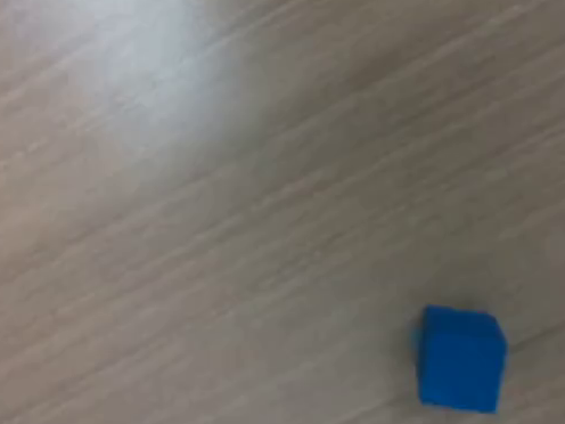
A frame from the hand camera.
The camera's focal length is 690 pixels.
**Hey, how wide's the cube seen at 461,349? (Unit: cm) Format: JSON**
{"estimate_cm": 2.7}

